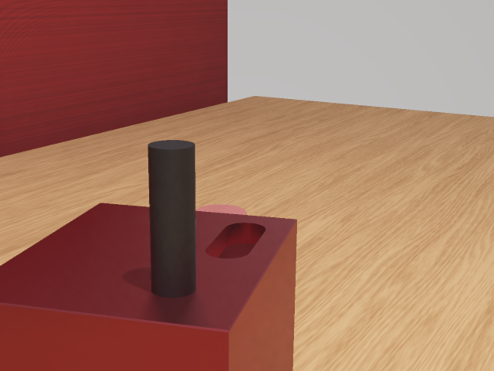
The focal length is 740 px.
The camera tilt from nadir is 75°.
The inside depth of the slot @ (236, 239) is 1.0 cm.
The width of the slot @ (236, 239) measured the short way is 1.8 cm.
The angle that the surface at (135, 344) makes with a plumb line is 0°.
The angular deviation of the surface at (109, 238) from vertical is 90°.
